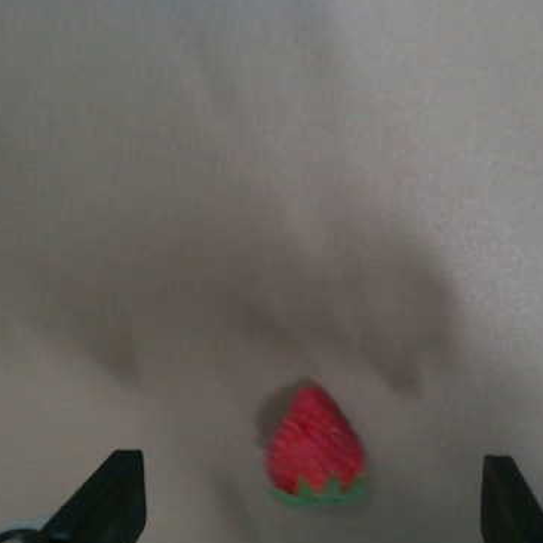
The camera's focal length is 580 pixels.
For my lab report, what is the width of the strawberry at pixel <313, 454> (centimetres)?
3.0
